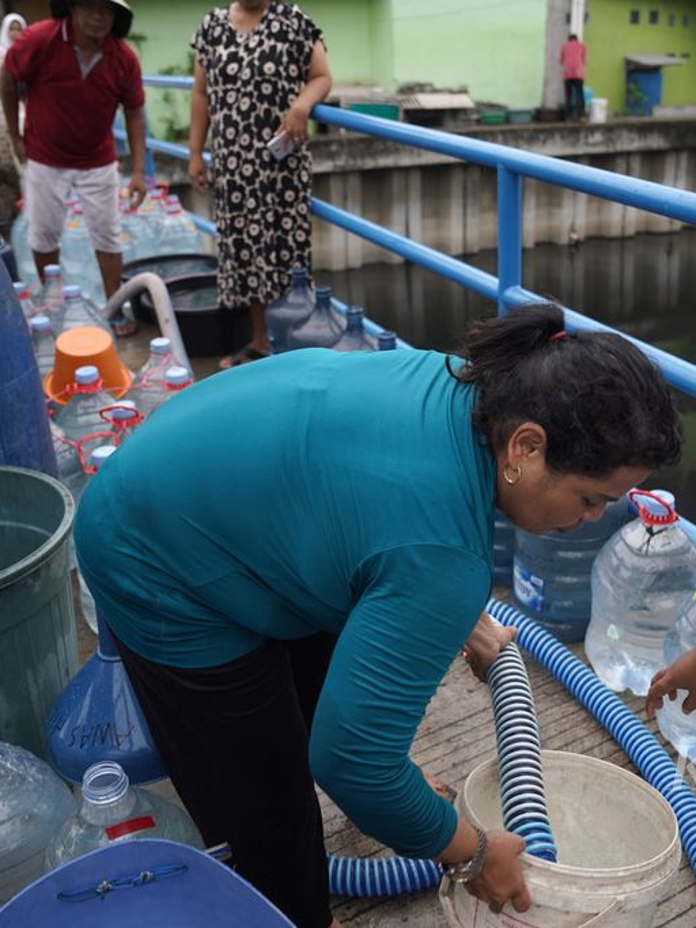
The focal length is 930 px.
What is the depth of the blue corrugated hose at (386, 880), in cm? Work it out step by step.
Edge pixels: (328, 876), (442, 876)
Real size ≈ 24.2 cm
Apparent size = 442 - 328 = 114 px
Depth = focal length × real size / apparent size = 930 × 24.2 / 114 = 197.4 cm
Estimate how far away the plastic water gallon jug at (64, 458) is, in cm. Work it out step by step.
Edge pixels: (51, 421), (76, 495)
Real size ≈ 28.3 cm
Apparent size = √((76 - 51)² + (495 - 421)²) = 78 px
Depth = focal length × real size / apparent size = 930 × 28.3 / 78 = 337.4 cm
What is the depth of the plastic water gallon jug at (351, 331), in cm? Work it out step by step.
Edge pixels: (353, 305), (353, 351)
Real size ≈ 17.8 cm
Apparent size = 351 - 305 = 46 px
Depth = focal length × real size / apparent size = 930 × 17.8 / 46 = 359.9 cm
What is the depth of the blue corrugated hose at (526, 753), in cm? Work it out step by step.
Edge pixels: (503, 649), (533, 857)
Real size ≈ 36.5 cm
Apparent size = √((533 - 503)² + (857 - 649)²) = 210 px
Depth = focal length × real size / apparent size = 930 × 36.5 / 210 = 161.6 cm
